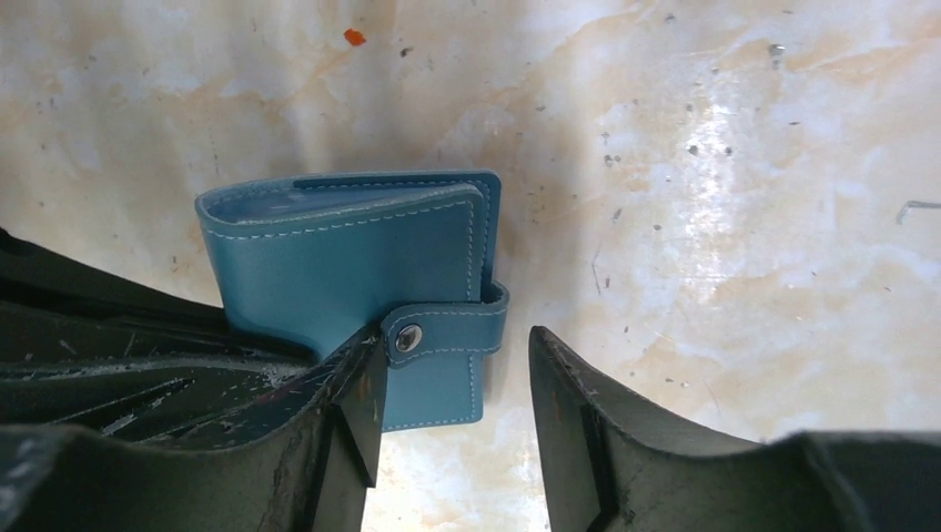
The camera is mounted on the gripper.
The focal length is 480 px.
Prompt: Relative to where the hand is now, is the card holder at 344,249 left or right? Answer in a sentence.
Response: In the photo, the card holder at 344,249 is found to the left of the gripper.

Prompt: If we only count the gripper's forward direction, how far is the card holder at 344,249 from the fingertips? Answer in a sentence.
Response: To be level with the card holder at 344,249, the gripper must still advance 0.7 cm.

